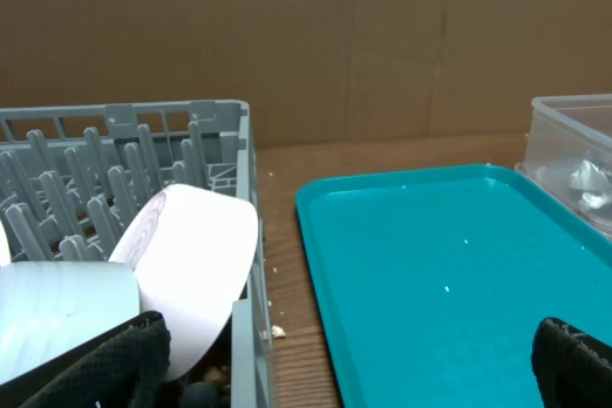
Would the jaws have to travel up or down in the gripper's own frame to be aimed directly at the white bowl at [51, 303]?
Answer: Down.
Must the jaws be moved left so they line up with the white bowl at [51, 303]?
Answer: Yes.
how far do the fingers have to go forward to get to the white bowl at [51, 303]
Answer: Around 5.4 centimeters.
